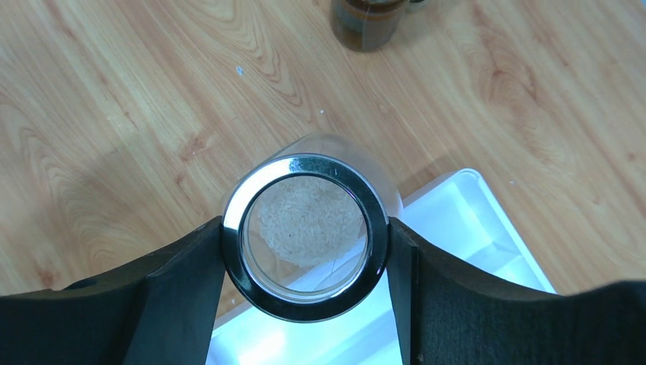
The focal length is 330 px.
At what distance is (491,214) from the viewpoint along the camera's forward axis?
0.850ft

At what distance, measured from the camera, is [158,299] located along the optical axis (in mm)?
80

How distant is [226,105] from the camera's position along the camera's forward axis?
0.292 metres

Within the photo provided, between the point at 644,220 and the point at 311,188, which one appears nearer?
the point at 311,188

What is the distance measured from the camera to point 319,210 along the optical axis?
0.445 ft

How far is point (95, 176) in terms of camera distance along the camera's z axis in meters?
0.286

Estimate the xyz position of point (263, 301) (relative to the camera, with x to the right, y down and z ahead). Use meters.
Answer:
(-0.022, 0.048, 0.128)

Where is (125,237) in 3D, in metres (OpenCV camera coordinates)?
(-0.170, 0.050, 0.284)

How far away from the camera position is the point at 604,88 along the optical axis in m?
0.298

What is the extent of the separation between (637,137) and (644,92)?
0.042 metres

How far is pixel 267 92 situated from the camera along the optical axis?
0.963 feet

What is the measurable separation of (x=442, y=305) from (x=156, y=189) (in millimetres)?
272

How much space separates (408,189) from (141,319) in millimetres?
249

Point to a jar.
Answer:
(305, 236)

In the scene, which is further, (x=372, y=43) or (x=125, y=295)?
(x=372, y=43)

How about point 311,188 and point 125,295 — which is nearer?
point 125,295

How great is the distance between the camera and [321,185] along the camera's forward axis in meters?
0.134

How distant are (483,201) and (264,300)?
0.204 m
